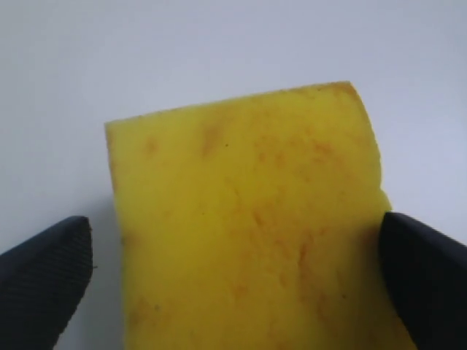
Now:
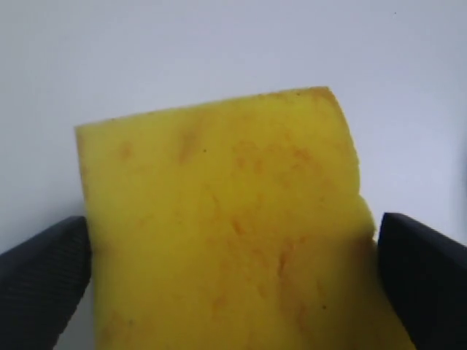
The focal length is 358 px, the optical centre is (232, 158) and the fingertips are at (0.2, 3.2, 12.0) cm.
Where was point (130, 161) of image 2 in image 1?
[155, 155]
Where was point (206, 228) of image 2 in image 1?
[228, 220]
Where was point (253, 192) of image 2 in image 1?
[274, 185]
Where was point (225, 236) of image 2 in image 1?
[247, 228]
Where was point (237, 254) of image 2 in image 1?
[259, 245]
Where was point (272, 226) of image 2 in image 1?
[293, 218]
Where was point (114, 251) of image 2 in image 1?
[140, 241]
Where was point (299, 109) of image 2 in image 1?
[320, 104]
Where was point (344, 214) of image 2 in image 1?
[364, 207]
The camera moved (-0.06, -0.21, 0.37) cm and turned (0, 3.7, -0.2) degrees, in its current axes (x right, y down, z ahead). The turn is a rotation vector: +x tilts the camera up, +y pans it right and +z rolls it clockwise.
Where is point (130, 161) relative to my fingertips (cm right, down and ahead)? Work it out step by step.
Match in image 1: (155, 155)
Lens distortion: small
With the camera's turn undone = (155, 155) rotated by (0, -3.7, 0.2) degrees = (130, 155)
Shift in y = 155 - 161 = -6 px, too small to triangulate
Depth by eye: about 12.7 cm
Right of the camera = (x - centre x) * depth / focal length = (130 - 232) * 12.7 / 358 = -3.6 cm
Down from the camera = (y - centre y) * depth / focal length = (161 - 158) * 12.7 / 358 = 0.1 cm
Offset = (right, down, depth) - fingertips = (-3.6, 0.1, 12.7) - (0.2, 3.2, 12.0) = (-3.8, -3.1, 0.7) cm
Between the fingers? no
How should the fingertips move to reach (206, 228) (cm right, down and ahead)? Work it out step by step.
Match in image 1: (228, 220)
Lens distortion: small
With the camera's turn undone = (228, 220) rotated by (0, -3.7, 0.2) degrees = (205, 220)
Shift in y = 220 - 228 = -8 px, too small to triangulate
Depth by eye: about 11.9 cm
Right of the camera = (x - centre x) * depth / focal length = (206 - 232) * 11.9 / 358 = -0.9 cm
Down from the camera = (y - centre y) * depth / focal length = (228 - 158) * 11.9 / 358 = 2.3 cm
Offset = (right, down, depth) - fingertips = (-0.9, 2.3, 11.9) - (0.2, 3.2, 12.0) = (-1.1, -0.9, -0.1) cm
Between the fingers? yes
